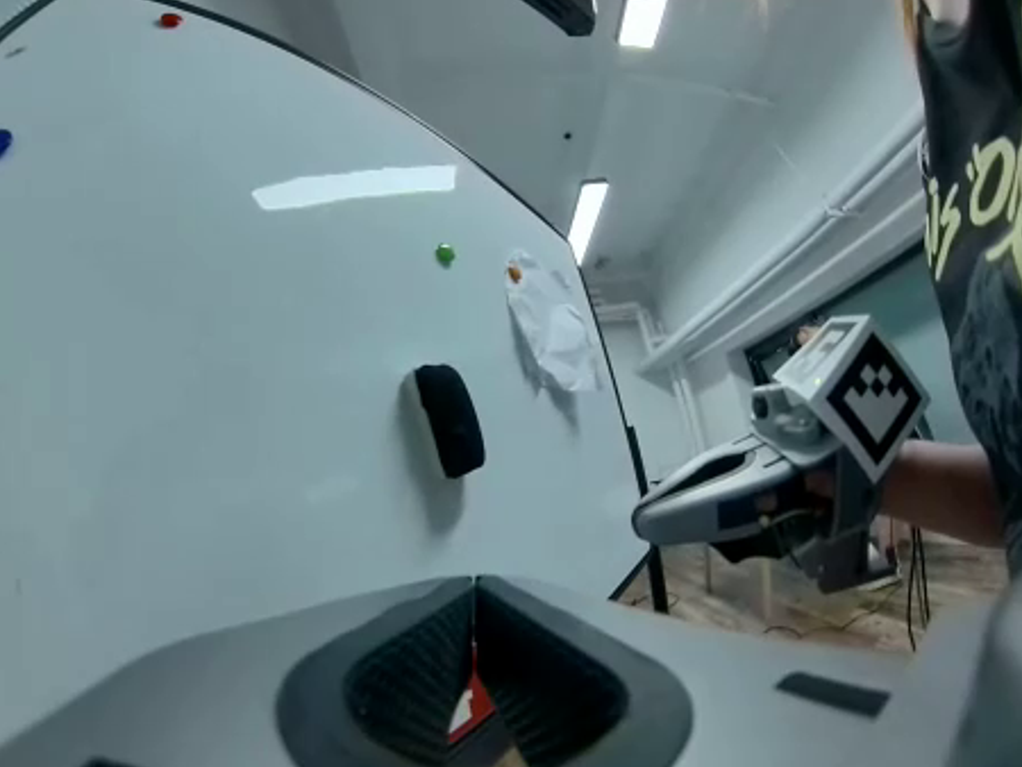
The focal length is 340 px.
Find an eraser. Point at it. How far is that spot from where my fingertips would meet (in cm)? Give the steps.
Where the fingertips would meet: at (489, 571), depth ≈ 11.0 cm
Eraser: at (453, 420), depth ≈ 31.8 cm
Ahead = object depth - fingertip depth = 31.8 - 11.0 = 20.8 cm
Right of the fingertips ≈ -2.0 cm
Down from the fingertips ≈ -4.6 cm
Total distance = sqrt(ahead^2 + right^2 + down^2) = sqrt(20.8^2 + (-2.0)^2 + (-4.6)^2) = 21.4 cm
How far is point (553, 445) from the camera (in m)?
0.52
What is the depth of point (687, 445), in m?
3.35
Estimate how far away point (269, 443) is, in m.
0.23
